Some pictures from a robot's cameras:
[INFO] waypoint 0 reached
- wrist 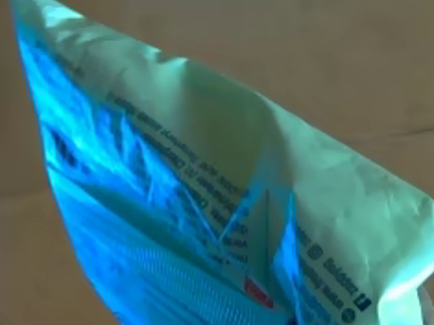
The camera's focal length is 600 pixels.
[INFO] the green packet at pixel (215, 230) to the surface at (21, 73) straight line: 18.6 cm
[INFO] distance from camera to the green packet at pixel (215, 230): 10.7 cm
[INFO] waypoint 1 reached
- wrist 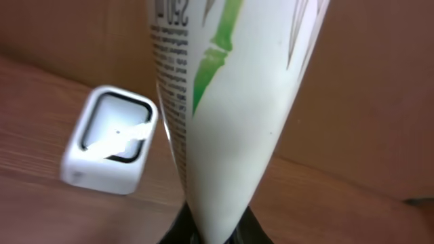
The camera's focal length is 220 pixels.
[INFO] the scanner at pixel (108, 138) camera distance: 27.8 cm
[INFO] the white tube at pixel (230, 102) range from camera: 5.7 cm
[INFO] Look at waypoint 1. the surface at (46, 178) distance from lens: 28.6 cm
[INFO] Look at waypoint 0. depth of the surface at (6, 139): 29.2 cm
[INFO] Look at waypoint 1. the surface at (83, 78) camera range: 38.5 cm
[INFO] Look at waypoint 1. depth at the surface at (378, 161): 48.7 cm
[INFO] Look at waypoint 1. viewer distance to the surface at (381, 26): 26.3 cm
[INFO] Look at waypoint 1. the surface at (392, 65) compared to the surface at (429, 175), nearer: The surface at (392, 65)
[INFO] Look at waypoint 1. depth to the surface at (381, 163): 49.1 cm
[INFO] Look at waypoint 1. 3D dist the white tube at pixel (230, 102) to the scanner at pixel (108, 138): 26.2 cm
